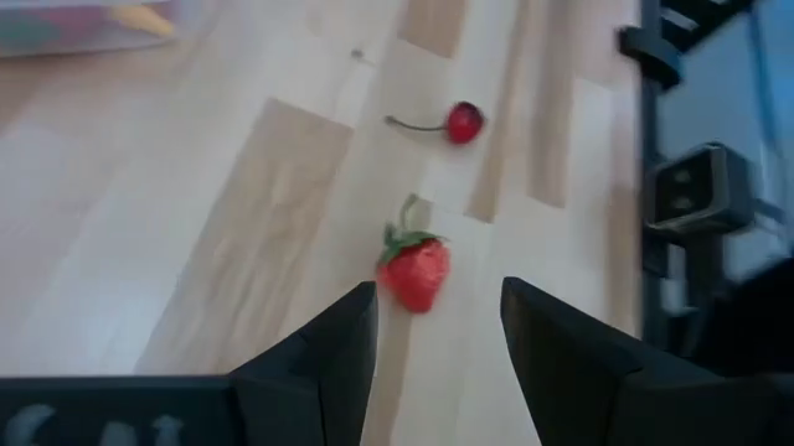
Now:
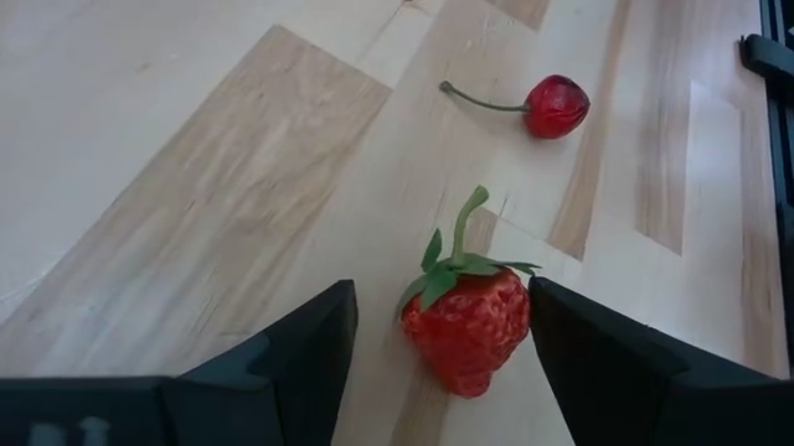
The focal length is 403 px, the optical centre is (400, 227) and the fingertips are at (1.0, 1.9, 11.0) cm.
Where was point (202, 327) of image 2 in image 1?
[259, 315]
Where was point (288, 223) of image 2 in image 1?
[303, 229]
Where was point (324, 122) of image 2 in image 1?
[313, 159]
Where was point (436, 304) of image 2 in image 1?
[393, 264]
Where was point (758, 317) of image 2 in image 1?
[618, 244]
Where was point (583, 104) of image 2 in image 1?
[481, 119]
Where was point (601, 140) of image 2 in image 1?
[503, 134]
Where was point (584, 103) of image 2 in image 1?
[481, 118]
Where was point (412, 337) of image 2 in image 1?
[384, 284]
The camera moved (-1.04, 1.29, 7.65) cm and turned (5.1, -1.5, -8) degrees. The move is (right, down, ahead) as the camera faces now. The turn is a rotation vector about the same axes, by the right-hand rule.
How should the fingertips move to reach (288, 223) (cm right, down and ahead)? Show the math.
Match in image 1: (303, 229)
Lens distortion: small
With the camera's turn undone = (303, 229) rotated by (-5.1, 1.5, 8) degrees = (312, 252)
Shift in y = 252 - 223 = 29 px
Pixels from centre = 252 - 227 = 25 px
Depth = (focal length * move down - pixels from centre * move ahead) / shift = (403 * 1.29 - 25 * 7.65) / 29 = (519.87 - 191.25) / 29 = 328.62 / 29 = 11.3 cm
Right of the camera = (x - centre x) * depth / focal length = (288 - 400) * 11.3 / 403 = -3.1 cm
Down from the camera = (y - centre y) * depth / focal length = (223 - 227) * 11.3 / 403 = -0.1 cm
From the fingertips = (right, down, depth) - fingertips = (-3.1, -0.1, 11.3) - (1.0, 1.9, 11.0) = (-4.1, -2.0, 0.3) cm
Between the fingers? maybe
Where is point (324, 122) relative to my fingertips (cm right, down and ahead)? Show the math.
Match in image 1: (313, 159)
Lens distortion: small
With the camera's turn undone = (313, 159) rotated by (-5.1, 1.5, 8) degrees = (333, 185)
Shift in y = 185 - 122 = 63 px
Pixels from centre = 185 - 227 = -42 px
Depth = (focal length * move down - pixels from centre * move ahead) / shift = (403 * 1.29 - (-42) * 7.65) / 63 = (519.87 - (-321.3)) / 63 = 841.17 / 63 = 13.4 cm
Right of the camera = (x - centre x) * depth / focal length = (324 - 400) * 13.4 / 403 = -2.5 cm
Down from the camera = (y - centre y) * depth / focal length = (122 - 227) * 13.4 / 403 = -3.5 cm
From the fingertips = (right, down, depth) - fingertips = (-2.5, -3.5, 13.4) - (1.0, 1.9, 11.0) = (-3.5, -5.4, 2.4) cm
Between the fingers? no
